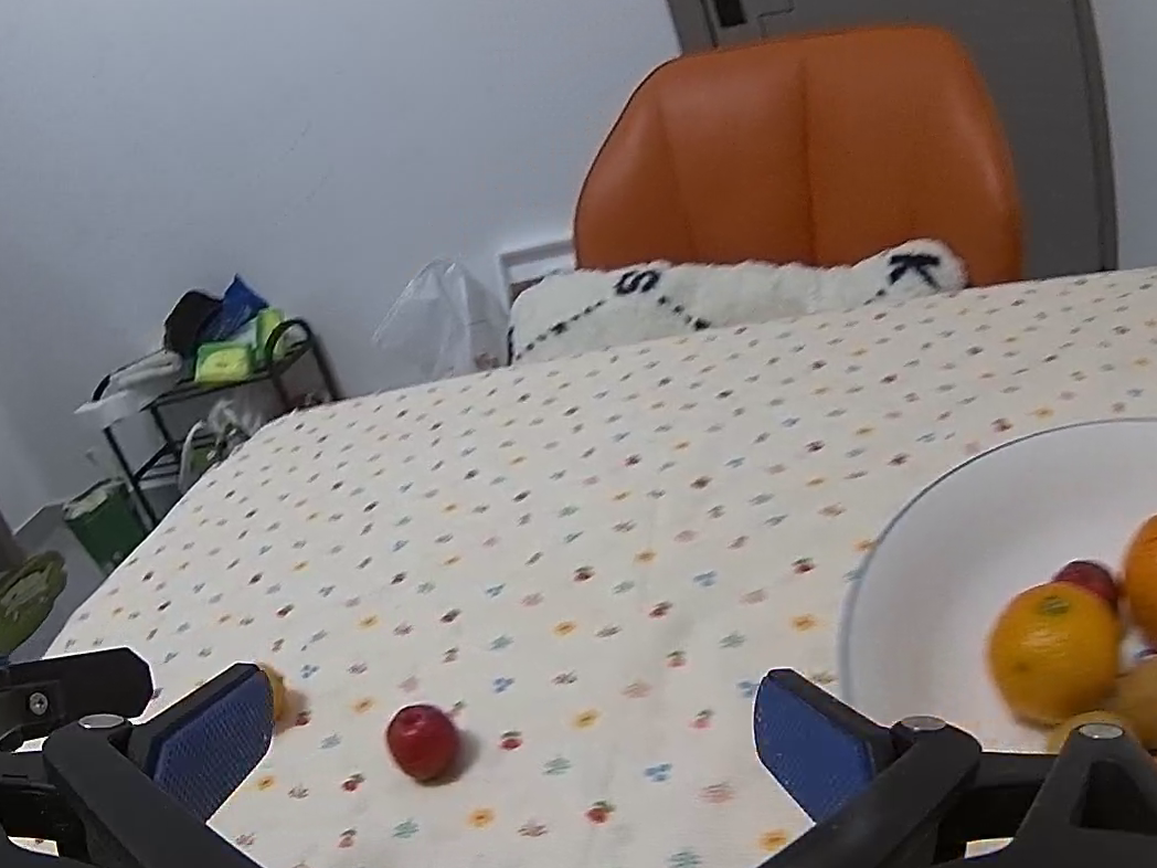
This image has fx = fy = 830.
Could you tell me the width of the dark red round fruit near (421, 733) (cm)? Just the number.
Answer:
2.5
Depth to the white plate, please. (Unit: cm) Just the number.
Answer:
23.6
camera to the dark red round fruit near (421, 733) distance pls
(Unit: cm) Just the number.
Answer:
25.2
